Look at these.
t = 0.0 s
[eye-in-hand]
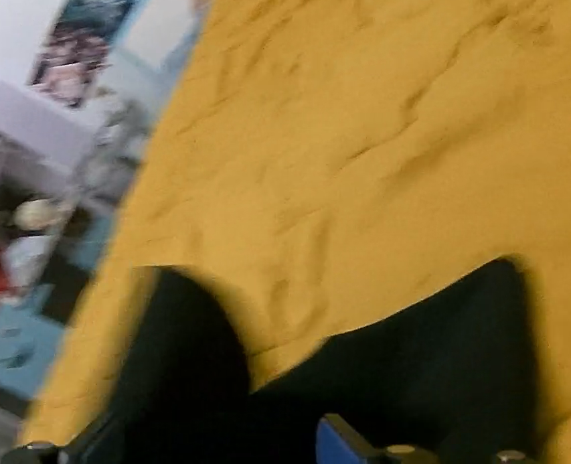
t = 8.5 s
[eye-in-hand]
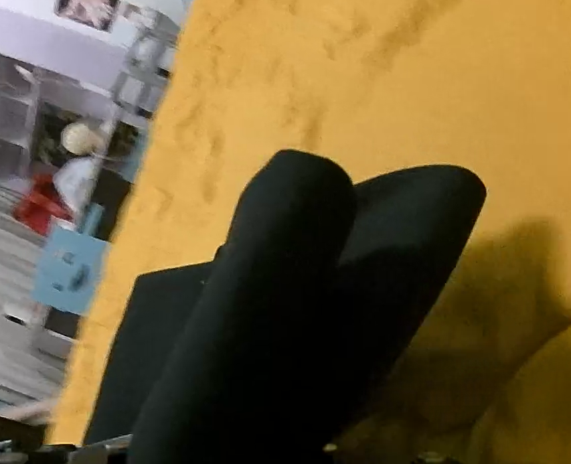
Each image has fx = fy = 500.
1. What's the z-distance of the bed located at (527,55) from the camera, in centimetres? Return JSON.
{"estimate_cm": 20.3}
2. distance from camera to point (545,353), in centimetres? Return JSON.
{"estimate_cm": 14.5}
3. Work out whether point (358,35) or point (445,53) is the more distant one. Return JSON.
{"estimate": "point (358,35)"}
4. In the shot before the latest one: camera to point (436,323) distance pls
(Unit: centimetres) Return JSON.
{"estimate_cm": 26.8}
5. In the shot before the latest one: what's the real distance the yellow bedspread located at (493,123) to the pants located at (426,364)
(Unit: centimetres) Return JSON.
{"estimate_cm": 18.6}
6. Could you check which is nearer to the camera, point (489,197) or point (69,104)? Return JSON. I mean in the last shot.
{"estimate": "point (489,197)"}
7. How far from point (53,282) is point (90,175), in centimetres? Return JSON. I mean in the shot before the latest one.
{"estimate_cm": 75.0}
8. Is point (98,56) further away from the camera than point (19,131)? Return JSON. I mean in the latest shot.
{"estimate": false}
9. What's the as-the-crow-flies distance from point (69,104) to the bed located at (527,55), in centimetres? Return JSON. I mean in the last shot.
{"estimate_cm": 286.7}
